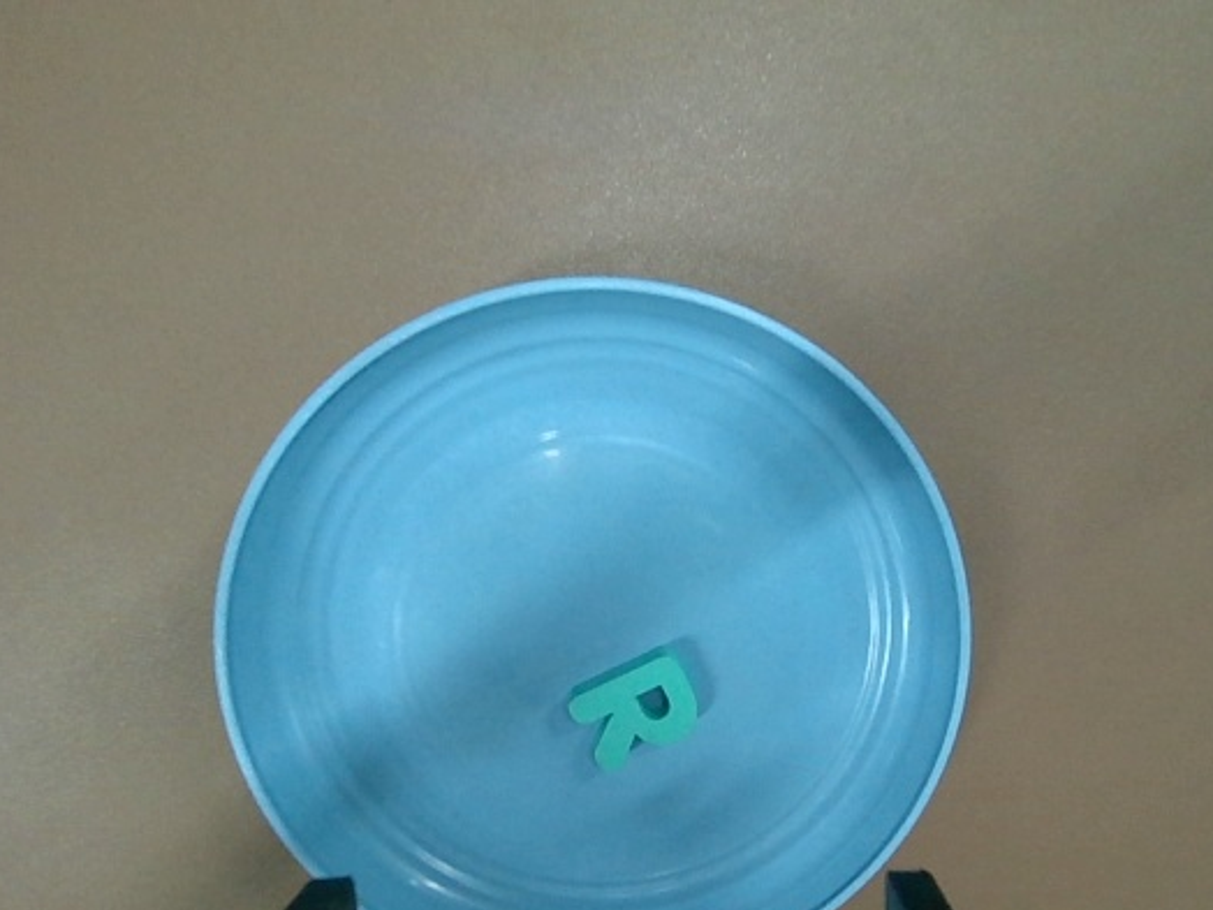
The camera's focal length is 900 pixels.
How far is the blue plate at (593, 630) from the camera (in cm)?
23.5
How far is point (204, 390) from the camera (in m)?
0.24
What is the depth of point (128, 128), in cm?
22.3
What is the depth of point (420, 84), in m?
0.23
